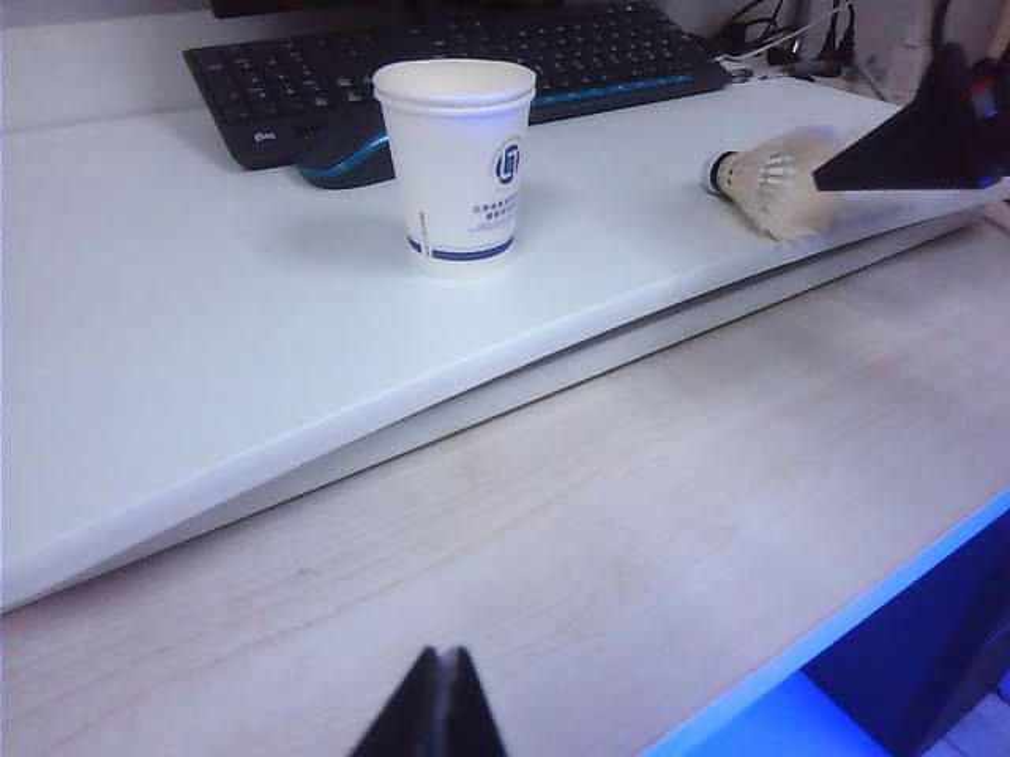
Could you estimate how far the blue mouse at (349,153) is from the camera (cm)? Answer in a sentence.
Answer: The z-distance from the camera to the blue mouse at (349,153) is 43.7cm.
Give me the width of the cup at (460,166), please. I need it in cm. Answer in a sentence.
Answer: Edge to edge, the cup at (460,166) spans 6.0cm.
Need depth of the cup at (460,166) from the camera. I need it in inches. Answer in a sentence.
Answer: The cup at (460,166) sits 12.5in from the camera.
